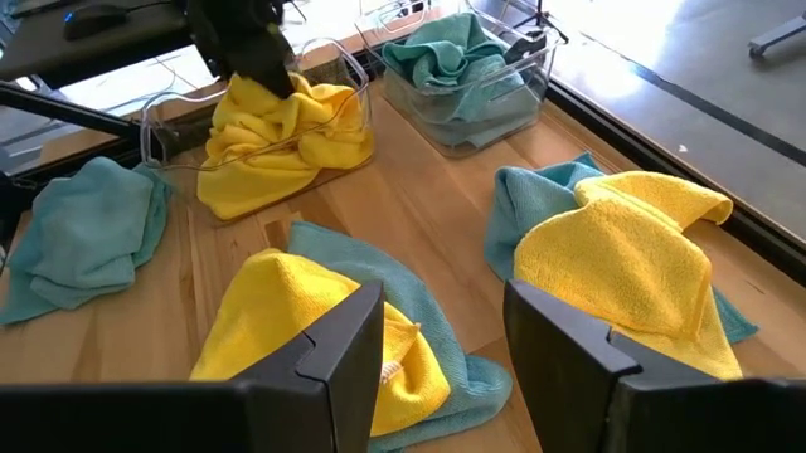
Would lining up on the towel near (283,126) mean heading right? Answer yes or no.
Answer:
no
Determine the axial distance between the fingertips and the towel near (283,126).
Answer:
38.2 cm
